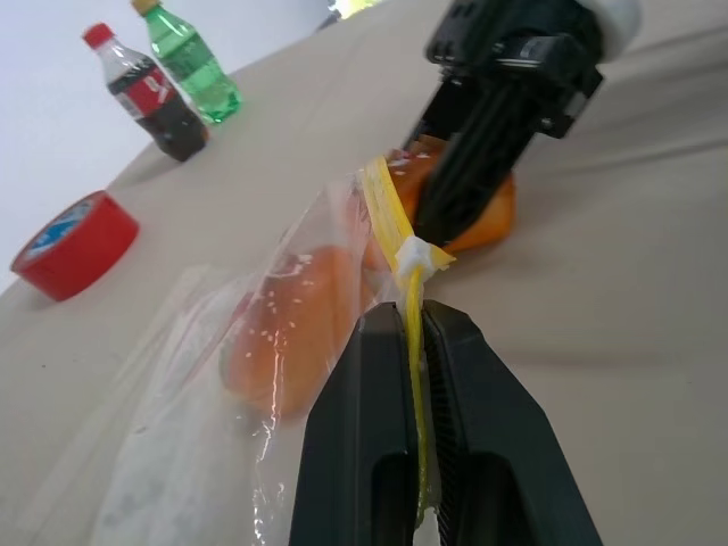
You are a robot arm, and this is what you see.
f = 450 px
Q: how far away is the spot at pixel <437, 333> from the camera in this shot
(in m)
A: 0.08 m.
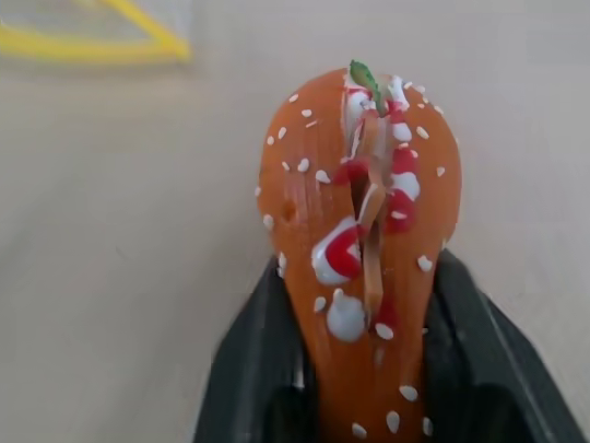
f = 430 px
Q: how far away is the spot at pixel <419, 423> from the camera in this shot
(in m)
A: 0.06 m.
